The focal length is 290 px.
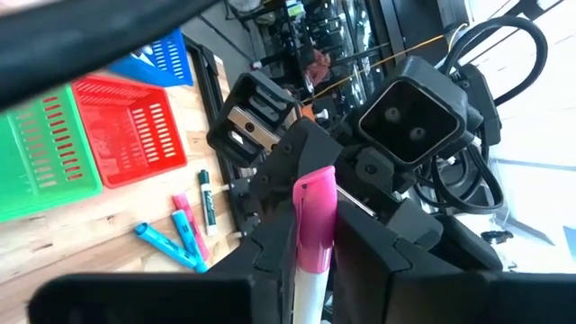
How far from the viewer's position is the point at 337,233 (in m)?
0.095

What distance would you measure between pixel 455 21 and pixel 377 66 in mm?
1051

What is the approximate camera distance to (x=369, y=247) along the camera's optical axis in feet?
0.229

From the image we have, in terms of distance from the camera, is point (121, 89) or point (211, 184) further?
point (211, 184)

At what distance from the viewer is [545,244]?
3168 millimetres

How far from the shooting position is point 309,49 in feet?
11.574

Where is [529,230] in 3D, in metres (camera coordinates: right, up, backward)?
(2.804, -0.771, -3.372)

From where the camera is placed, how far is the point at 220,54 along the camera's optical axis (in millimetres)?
3185

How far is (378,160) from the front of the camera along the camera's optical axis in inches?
7.03

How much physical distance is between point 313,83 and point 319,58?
315 millimetres

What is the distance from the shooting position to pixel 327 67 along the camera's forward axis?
140.69 inches

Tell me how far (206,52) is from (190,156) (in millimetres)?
274

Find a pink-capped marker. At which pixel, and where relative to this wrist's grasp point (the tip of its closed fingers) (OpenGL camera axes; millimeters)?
[314, 226], offset (-2, -1, 13)

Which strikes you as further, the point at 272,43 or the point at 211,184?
the point at 272,43

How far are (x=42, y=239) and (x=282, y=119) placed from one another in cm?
24.9

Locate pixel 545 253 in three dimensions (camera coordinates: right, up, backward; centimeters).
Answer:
(279.0, -96.4, -314.4)

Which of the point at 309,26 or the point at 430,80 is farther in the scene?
the point at 309,26

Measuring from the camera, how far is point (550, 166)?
2.914 meters
